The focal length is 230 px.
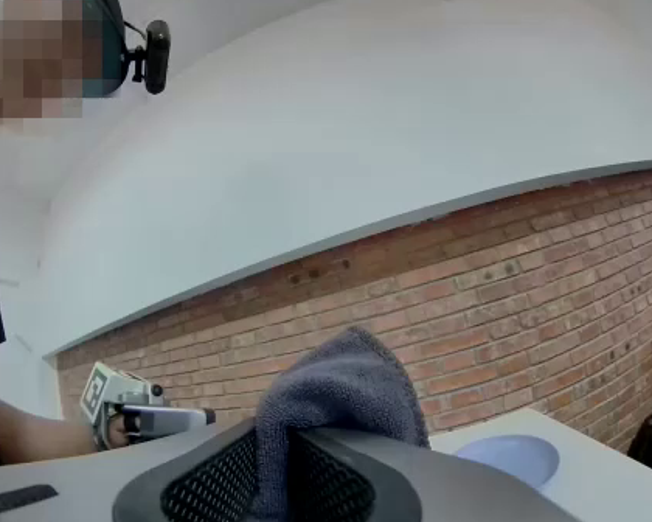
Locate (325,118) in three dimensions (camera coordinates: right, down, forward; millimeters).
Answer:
(15, -554, 880)

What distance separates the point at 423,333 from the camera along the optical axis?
2.393ft

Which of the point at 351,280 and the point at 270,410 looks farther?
the point at 351,280

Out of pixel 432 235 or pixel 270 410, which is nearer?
pixel 270 410

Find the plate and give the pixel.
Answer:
[508, 459]

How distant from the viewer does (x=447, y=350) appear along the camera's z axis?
0.699m

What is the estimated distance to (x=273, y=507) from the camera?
0.071 m

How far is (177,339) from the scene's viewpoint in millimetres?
872

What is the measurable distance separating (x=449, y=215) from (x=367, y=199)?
0.324 metres

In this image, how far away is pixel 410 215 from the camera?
741 mm

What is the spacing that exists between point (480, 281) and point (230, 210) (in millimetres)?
905

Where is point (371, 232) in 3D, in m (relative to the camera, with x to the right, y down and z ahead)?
(0.150, -0.094, 0.787)

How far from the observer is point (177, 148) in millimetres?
1026

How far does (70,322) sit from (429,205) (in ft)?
6.360

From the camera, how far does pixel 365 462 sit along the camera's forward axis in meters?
0.058

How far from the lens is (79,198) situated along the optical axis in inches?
47.63

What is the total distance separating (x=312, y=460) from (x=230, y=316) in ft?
2.915

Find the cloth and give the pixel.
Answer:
(332, 393)

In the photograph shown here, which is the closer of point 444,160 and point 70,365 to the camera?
point 444,160
